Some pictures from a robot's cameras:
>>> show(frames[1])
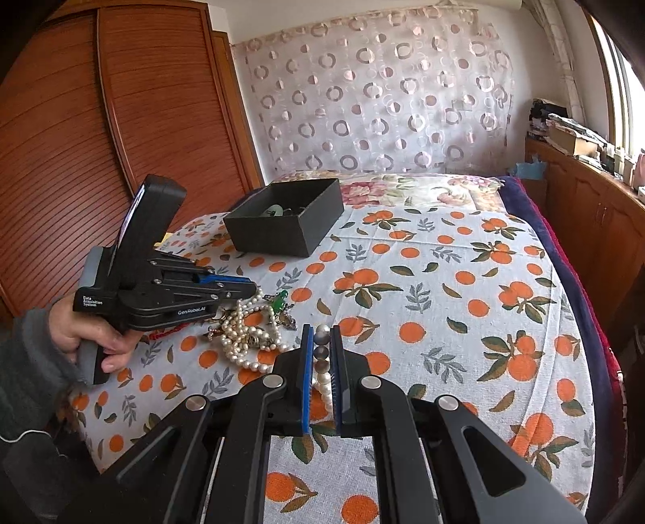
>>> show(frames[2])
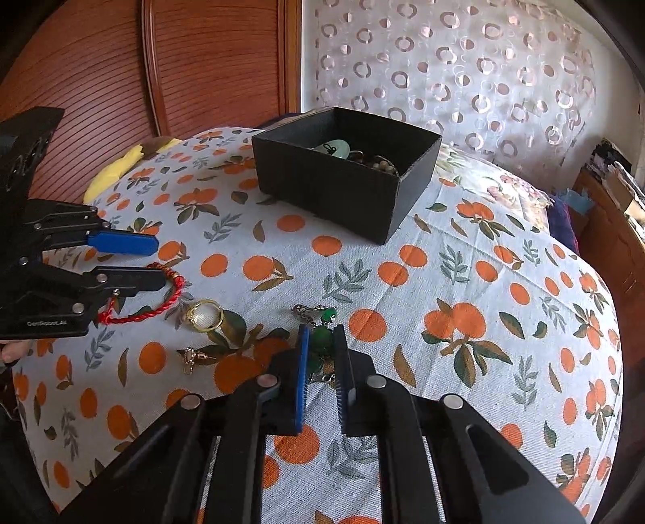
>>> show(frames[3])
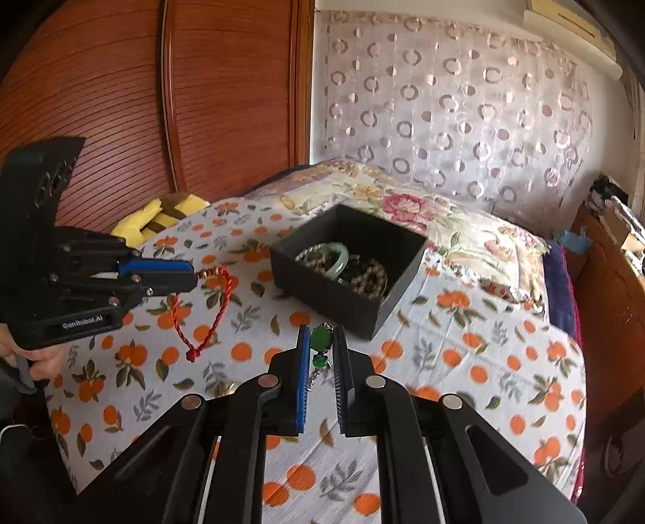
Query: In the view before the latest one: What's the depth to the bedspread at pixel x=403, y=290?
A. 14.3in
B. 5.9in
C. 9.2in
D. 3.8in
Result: B
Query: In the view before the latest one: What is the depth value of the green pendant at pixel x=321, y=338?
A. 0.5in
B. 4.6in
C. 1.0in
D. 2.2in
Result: B
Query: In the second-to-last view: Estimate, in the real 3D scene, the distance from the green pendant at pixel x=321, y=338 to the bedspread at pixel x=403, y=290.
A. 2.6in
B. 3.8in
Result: A
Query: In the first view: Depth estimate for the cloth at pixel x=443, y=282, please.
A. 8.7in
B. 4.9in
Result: A
